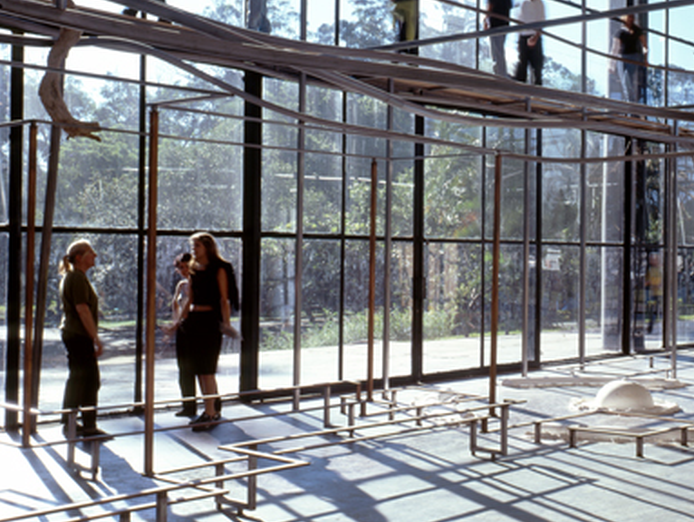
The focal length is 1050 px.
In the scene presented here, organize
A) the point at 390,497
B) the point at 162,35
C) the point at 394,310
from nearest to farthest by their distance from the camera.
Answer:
1. the point at 162,35
2. the point at 390,497
3. the point at 394,310

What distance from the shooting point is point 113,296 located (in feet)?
30.1

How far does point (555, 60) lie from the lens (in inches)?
525

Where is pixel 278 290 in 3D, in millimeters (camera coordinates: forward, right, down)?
(10355, -641, 274)

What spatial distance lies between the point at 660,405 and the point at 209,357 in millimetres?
4074

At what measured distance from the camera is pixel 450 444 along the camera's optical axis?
8.13 meters

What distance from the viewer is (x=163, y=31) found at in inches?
194

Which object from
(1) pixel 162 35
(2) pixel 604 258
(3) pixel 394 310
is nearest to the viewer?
(1) pixel 162 35

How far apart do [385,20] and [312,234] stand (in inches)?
96.3

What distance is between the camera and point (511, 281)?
42.5 ft

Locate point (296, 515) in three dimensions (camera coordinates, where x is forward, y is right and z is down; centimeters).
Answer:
(616, -27, 141)

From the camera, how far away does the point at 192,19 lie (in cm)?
524

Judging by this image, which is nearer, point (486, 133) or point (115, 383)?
point (115, 383)

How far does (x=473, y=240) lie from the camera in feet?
40.0

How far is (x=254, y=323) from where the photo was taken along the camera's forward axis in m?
10.0

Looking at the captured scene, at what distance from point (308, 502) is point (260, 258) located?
403 centimetres

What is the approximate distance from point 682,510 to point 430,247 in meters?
5.96

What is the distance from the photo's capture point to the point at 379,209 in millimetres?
10927

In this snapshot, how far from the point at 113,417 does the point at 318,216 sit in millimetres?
2821

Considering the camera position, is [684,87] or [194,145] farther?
[684,87]

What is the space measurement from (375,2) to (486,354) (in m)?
4.43

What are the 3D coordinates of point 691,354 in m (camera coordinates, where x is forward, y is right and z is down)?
(14.74, 4.90, 1.35)

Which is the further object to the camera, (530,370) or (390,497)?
(530,370)
